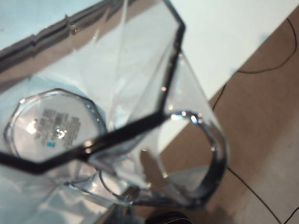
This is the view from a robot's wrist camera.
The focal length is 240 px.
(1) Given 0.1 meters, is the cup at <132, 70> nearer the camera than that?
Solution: no
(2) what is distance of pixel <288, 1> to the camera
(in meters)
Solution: 0.286 meters
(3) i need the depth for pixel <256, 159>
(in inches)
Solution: 41.9 inches
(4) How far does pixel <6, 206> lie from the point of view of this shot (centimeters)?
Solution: 12.8 centimeters
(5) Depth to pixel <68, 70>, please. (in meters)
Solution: 0.169 meters
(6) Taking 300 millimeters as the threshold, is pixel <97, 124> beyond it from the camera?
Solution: no
